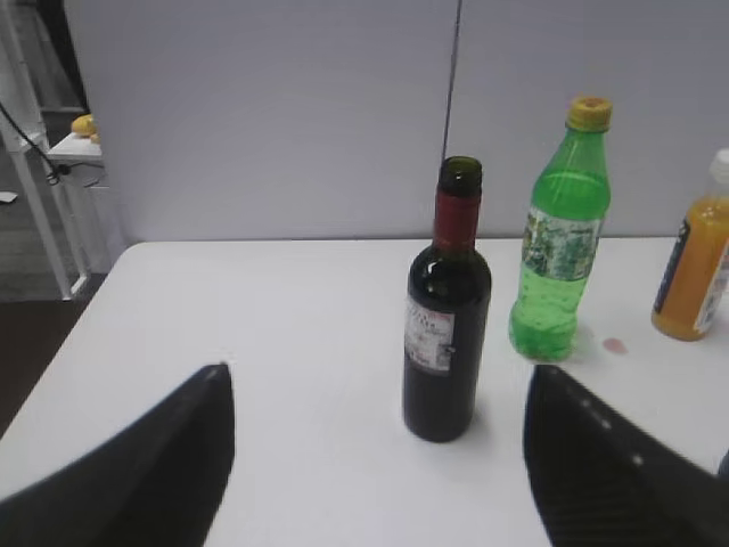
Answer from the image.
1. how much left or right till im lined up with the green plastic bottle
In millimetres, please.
right: 151
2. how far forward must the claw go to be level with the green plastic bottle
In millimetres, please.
331
